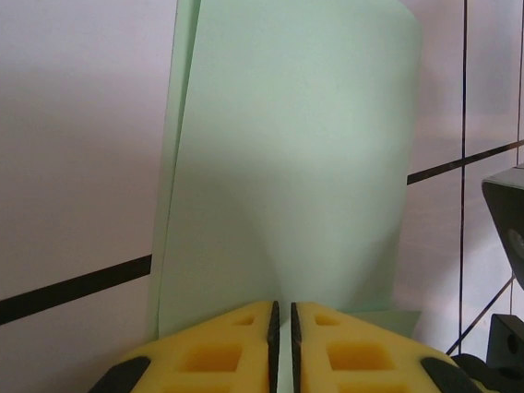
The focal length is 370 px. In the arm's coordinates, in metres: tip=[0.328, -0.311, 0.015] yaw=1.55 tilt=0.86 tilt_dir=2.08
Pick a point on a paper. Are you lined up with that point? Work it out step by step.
Paper: pixel (291, 184)
Going straight down, the gripper lands at: (267, 310)
Offset right in the image ≈ 0.008 m
Offset up in the image ≈ 0.033 m
Image right, in the arm's axes = (cos(yaw), sin(yaw)) = (cos(1.55), sin(1.55)) = (0.021, 1.000)
Image up, in the arm's axes = (-sin(yaw), cos(yaw)) = (-1.000, 0.021)
Move = offset right * image right + offset up * image up = 0.008 * (0.021, 1.000) + 0.033 * (-1.000, 0.021) = (-0.033, 0.009) m
Goal = tip + move = (0.328, -0.311) + (-0.033, 0.009) = (0.295, -0.302) m
Distance to move = sqrt((-0.033)^2 + 0.009^2) = 0.034 m
Lined up (within 0.02 m)? 0.034 >= 0.02, so no
